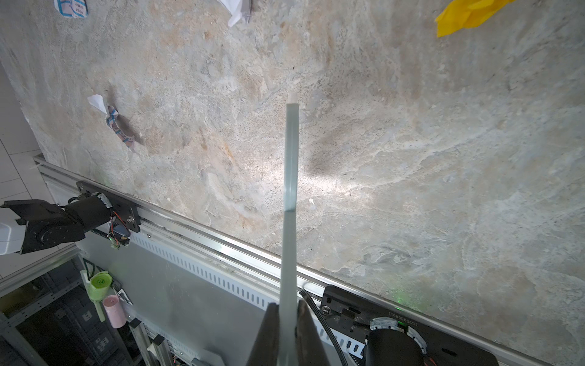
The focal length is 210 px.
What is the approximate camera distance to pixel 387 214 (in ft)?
0.734

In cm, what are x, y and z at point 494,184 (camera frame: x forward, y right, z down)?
(17.5, 18.1, -1.1)

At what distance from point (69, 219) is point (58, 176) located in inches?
8.93

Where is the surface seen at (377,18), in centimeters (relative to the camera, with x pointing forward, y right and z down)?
(16.6, 7.8, -13.6)

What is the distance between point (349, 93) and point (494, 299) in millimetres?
245

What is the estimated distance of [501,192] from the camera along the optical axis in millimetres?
175

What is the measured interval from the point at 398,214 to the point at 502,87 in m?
0.121

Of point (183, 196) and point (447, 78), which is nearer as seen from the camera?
point (447, 78)

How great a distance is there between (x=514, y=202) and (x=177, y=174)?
1.349 ft

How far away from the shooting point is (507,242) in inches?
7.35

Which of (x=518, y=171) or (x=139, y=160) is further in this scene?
(x=139, y=160)

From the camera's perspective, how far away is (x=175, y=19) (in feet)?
0.784

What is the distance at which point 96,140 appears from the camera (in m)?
0.406

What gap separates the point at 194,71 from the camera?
0.255 meters

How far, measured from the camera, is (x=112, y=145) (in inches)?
15.34

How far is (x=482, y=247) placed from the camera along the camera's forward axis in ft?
0.645

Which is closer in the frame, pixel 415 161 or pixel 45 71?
pixel 415 161

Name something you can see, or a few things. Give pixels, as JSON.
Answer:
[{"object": "pale blue brush", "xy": [292, 159]}]
